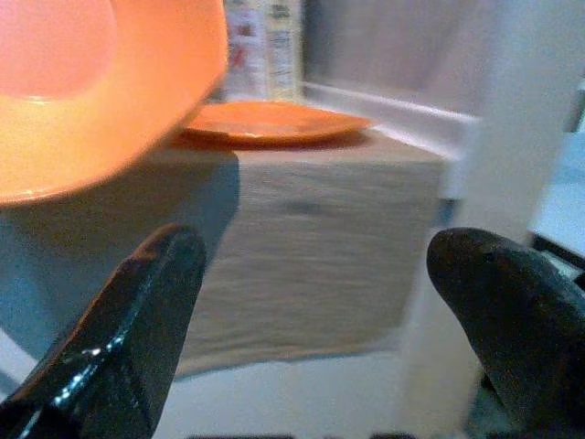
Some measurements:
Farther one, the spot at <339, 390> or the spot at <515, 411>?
the spot at <339, 390>

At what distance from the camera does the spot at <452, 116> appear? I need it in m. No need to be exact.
The camera is 0.33 metres from the spot at <452, 116>.

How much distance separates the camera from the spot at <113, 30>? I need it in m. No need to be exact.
The camera is 0.22 metres from the spot at <113, 30>.

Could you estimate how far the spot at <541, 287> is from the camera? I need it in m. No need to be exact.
Estimated at 0.07 metres.

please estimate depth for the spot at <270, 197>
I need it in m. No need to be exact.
0.27 metres or so.

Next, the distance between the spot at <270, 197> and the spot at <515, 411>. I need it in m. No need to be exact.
Roughly 0.21 metres.

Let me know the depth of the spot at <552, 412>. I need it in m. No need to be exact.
About 0.06 metres.

